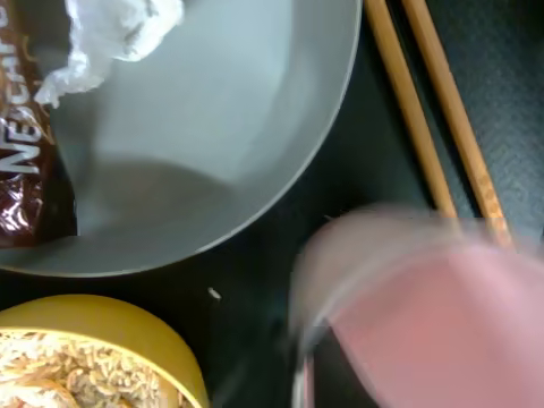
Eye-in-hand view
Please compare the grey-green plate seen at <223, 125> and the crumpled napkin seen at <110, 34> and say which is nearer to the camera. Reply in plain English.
The grey-green plate seen at <223, 125> and the crumpled napkin seen at <110, 34> differ in depth, and the closer of them is the crumpled napkin.

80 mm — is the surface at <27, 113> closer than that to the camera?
No

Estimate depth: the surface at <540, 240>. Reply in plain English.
Seen from the camera, the surface at <540, 240> lies at a depth of 172 mm.

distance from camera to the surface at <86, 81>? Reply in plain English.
From where the picture was taken, the surface at <86, 81> is about 118 mm away.

